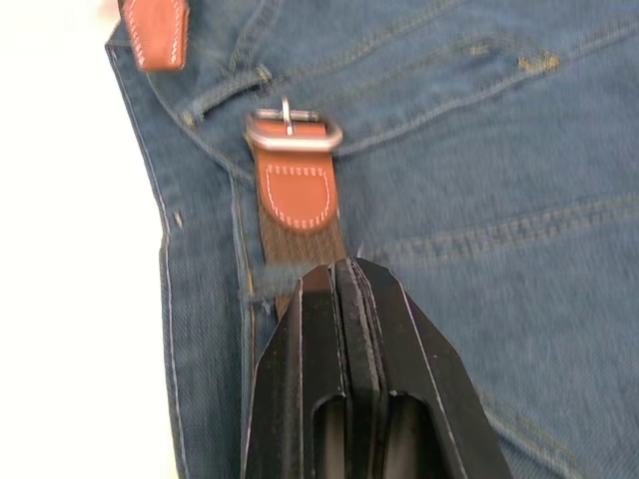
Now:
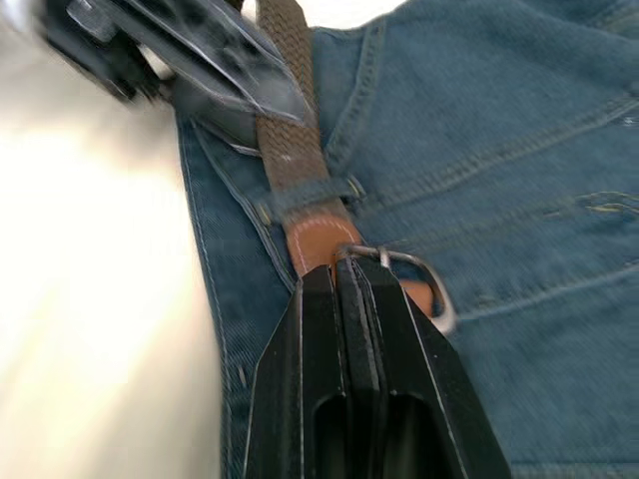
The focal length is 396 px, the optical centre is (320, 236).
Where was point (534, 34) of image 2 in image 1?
out of view
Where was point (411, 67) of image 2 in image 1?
out of view
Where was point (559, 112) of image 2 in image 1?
out of view
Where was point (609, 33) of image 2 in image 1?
out of view
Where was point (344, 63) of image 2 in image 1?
out of view
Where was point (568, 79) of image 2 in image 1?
out of view
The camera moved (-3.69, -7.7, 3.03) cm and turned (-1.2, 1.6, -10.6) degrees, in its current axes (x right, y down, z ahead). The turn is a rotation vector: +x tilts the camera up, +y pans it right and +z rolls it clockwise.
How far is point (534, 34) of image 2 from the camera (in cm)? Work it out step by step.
In image 1: out of view, so can't triangulate
Depth ≈ 25.4 cm
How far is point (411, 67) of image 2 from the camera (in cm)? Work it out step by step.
In image 1: out of view, so can't triangulate
Depth ≈ 24.4 cm
